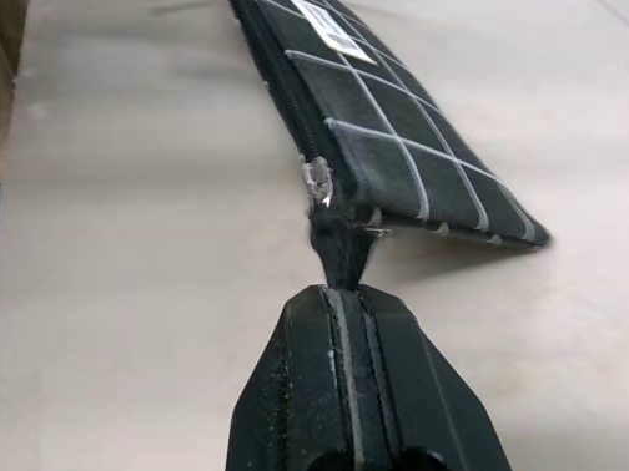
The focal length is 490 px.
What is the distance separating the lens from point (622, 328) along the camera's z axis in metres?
0.181

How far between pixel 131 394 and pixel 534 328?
0.476 feet

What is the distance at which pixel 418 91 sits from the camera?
0.216 m

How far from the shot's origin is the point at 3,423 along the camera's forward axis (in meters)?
0.159

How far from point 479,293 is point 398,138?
72 millimetres

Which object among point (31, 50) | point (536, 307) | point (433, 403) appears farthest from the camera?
point (31, 50)

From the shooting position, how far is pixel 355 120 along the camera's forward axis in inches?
5.70

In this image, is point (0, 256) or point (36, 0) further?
point (36, 0)

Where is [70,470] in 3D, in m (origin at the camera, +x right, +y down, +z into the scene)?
(-0.077, 0.075, 0.149)

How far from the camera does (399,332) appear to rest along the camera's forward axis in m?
0.071

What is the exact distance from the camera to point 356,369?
0.215 ft

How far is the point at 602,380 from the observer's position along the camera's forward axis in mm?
167

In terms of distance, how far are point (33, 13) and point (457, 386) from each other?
38.5cm

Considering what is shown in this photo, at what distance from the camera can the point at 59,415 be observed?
16.0 centimetres

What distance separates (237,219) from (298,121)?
9.0 cm

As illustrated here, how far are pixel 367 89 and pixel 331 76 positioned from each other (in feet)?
0.062

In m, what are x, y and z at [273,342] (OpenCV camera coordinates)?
(-0.006, 0.016, 0.074)

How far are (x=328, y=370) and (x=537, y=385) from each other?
12.8cm

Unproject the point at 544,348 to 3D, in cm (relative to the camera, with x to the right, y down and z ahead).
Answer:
(8.1, 4.0, 17.5)

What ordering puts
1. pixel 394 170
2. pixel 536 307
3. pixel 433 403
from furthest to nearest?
pixel 536 307 → pixel 394 170 → pixel 433 403

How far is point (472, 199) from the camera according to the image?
0.551 ft

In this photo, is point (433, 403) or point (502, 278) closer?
point (433, 403)

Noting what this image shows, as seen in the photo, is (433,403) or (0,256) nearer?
(433,403)
